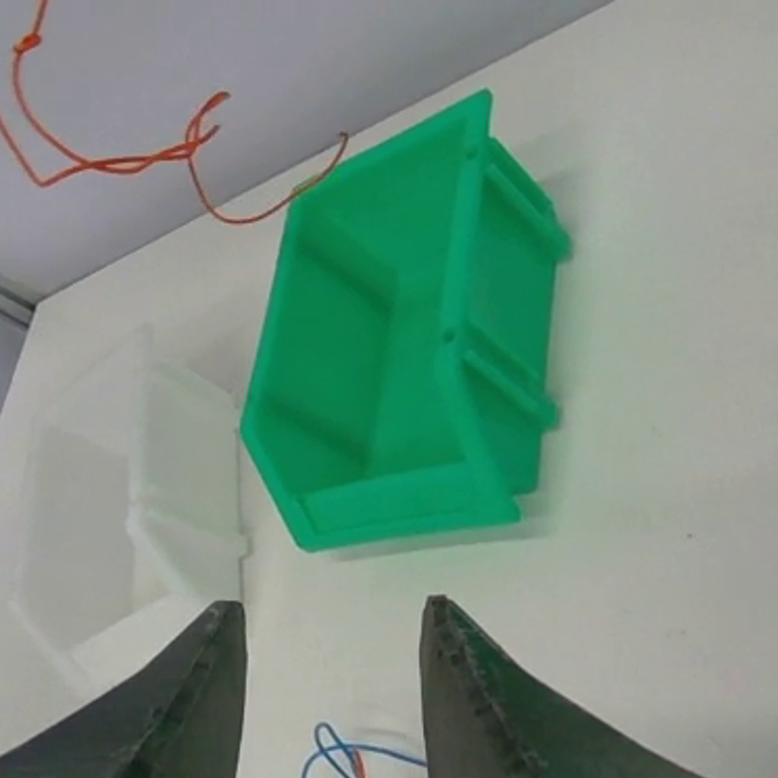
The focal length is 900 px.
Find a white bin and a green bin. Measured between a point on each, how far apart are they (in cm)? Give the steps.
White bin: pixel (165, 572), depth ≈ 45.2 cm
Green bin: pixel (397, 411), depth ≈ 46.0 cm
Gap in the image plane ≈ 14.2 cm
Depth gap = 46.0 - 45.2 = 0.8 cm
Distance = √(gap in the image plane² + depth gap²) = √(14.2² + 0.8²) = 14.2 cm
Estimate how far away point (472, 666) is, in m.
0.11
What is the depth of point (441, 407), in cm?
44.2
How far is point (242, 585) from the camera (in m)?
0.50
